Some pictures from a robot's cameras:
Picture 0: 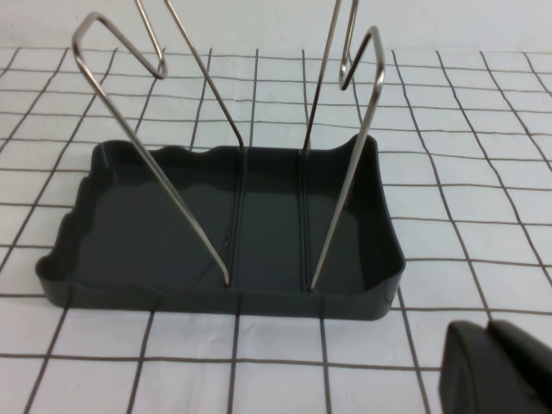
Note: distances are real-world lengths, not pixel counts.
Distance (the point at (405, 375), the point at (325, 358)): 4.4 centimetres
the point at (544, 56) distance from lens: 58.7 centimetres
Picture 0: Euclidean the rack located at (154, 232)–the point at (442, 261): 19.6 centimetres
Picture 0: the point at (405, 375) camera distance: 28.4 centimetres
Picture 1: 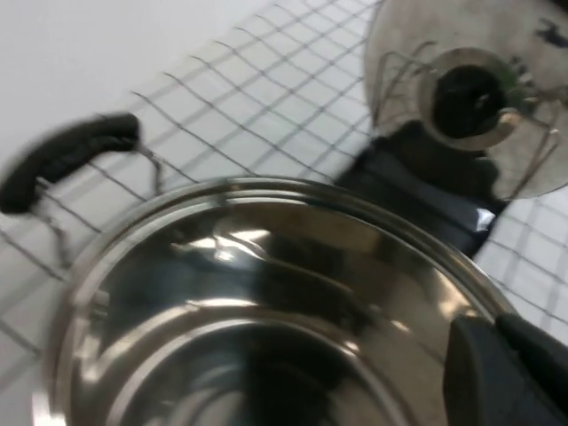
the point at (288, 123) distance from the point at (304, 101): 5.9 centimetres
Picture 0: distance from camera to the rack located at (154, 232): 36.2 centimetres
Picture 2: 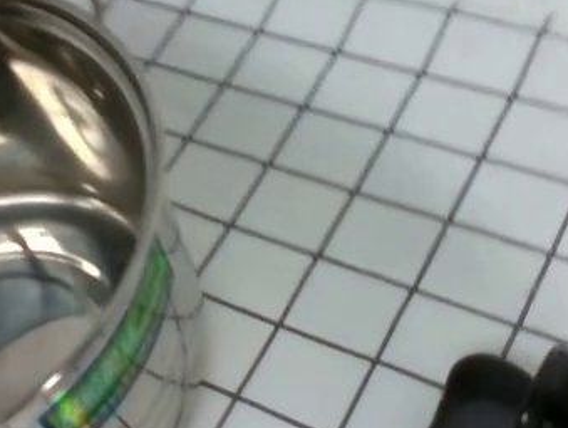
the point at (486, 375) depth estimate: 42.4 centimetres
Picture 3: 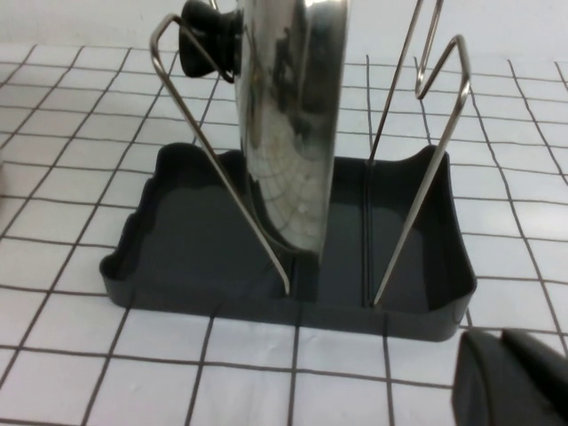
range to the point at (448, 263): 33.4 centimetres
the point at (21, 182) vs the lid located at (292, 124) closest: the lid located at (292, 124)
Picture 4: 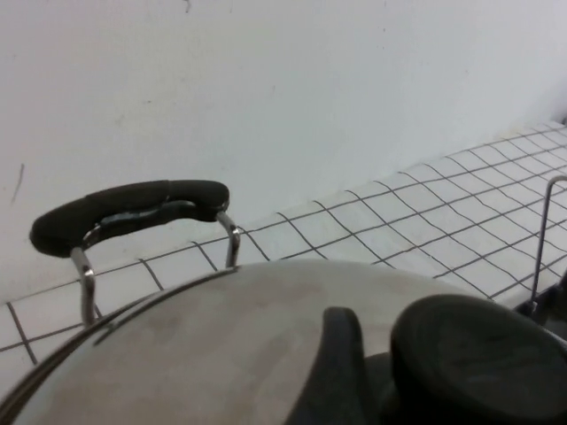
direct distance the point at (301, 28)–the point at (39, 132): 24.2 centimetres
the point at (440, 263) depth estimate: 57.7 centimetres
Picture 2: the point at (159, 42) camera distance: 60.1 centimetres
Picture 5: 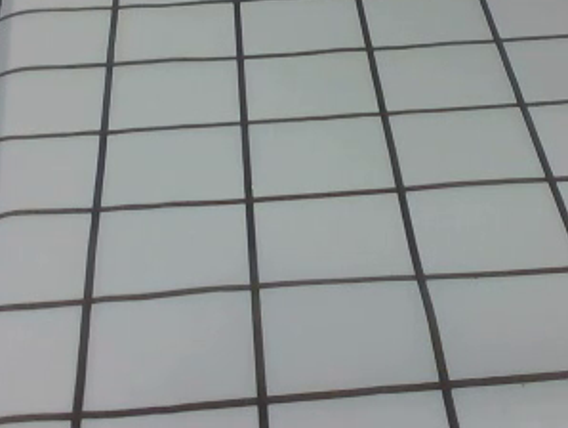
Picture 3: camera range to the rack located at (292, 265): 34.6 centimetres
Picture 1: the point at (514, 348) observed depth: 9.6 centimetres
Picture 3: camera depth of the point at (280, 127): 20.0 centimetres
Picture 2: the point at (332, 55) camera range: 57.4 centimetres
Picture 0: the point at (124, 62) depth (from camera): 55.0 centimetres
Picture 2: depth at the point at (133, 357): 36.1 centimetres
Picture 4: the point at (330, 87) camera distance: 55.2 centimetres
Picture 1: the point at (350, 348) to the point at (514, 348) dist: 29.1 centimetres
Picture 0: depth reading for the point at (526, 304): 32.6 centimetres
